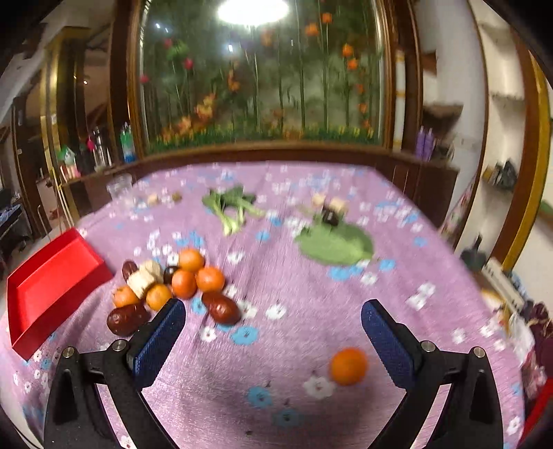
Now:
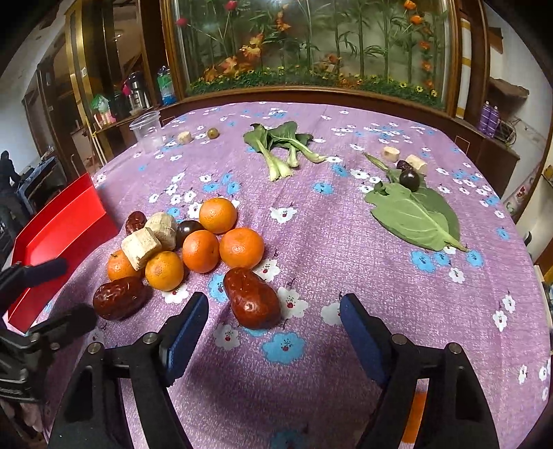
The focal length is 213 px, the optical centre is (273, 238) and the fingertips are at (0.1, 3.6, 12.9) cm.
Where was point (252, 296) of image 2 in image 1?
[220, 302]
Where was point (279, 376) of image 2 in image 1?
[244, 352]
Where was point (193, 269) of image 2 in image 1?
[179, 296]
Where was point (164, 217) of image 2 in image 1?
[154, 263]
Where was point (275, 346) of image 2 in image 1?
[239, 335]
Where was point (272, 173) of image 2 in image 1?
[226, 229]
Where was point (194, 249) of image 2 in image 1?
[180, 282]
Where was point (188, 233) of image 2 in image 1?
[172, 273]
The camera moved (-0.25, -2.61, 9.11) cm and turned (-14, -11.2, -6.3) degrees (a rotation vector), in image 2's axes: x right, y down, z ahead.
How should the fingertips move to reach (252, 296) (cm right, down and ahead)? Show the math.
In image 1: (220, 302)
Lens distortion: small
Corrected for the turn = (220, 302) rotated by (14, 11.2, 6.3) degrees = (261, 244)
Parallax in y = 244 - 296 = -52 px
Pixels from centre = 244 - 238 = 6 px
Depth = (focal length · move down - pixels from centre · move ahead) / parallax = (213 · (-2.61) - 6 · 9.11) / (-52) = (-555.93 - 54.66) / (-52) = -610.59 / (-52) = 11.7 cm
Right of the camera = (x - centre x) · depth / focal length = (252 - 273) · 11.7 / 213 = -1.2 cm
Down from the camera = (y - centre y) · depth / focal length = (296 - 238) · 11.7 / 213 = 3.2 cm
From the fingertips = (right, down, depth) - fingertips = (-1.2, 3.2, 11.7) - (0.1, 3.6, 12.9) = (-1.3, -0.4, -1.2) cm
If I closed now, would that point be between the fingertips? yes
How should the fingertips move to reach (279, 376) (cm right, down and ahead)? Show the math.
In image 1: (244, 352)
Lens distortion: significant, but it mostly cancels in the depth
Corrected for the turn = (244, 352) rotated by (14, 11.2, 6.3) degrees = (278, 290)
Parallax in y = 290 - 376 = -86 px
Pixels from centre = 290 - 238 = 52 px
Depth = (focal length · move down - pixels from centre · move ahead) / parallax = (213 · (-2.61) - 52 · 9.11) / (-86) = (-555.93 - 473.72) / (-86) = -1029.65 / (-86) = 12.0 cm
Right of the camera ≈ 0.4 cm
Down from the camera ≈ 9.2 cm
From the fingertips = (right, down, depth) - fingertips = (0.4, 9.2, 12.0) - (0.1, 3.6, 12.9) = (0.3, 5.6, -0.9) cm
If I closed now, would that point be between the fingertips? no
